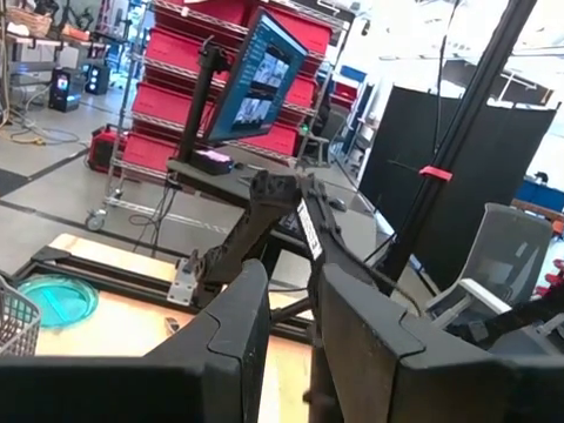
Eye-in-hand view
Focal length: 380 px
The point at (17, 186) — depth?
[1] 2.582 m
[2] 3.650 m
[1]
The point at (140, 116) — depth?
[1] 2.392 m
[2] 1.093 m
[1]
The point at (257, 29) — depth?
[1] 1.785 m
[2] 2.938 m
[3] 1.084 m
[3]
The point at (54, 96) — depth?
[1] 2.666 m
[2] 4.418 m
[2]
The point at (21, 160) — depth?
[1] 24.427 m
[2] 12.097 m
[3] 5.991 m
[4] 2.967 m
[4]
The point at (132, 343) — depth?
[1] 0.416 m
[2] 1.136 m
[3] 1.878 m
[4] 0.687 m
[4]
